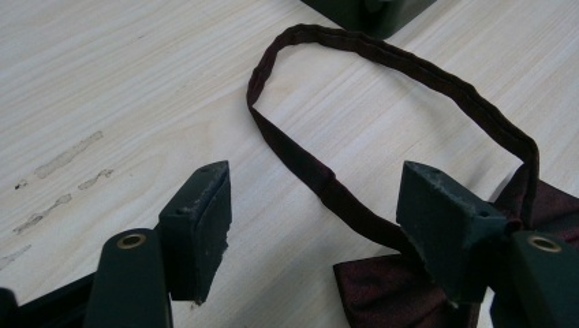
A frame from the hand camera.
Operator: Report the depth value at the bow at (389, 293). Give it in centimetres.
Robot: about 12.6 cm
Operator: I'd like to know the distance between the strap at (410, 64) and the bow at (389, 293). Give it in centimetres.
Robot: about 13.5 cm
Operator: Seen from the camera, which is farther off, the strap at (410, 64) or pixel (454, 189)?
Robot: the strap at (410, 64)
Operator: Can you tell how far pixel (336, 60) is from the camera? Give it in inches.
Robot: about 7.5 in
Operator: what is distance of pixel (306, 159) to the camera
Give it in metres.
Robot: about 0.155 m
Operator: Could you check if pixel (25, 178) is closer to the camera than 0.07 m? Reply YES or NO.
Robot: NO
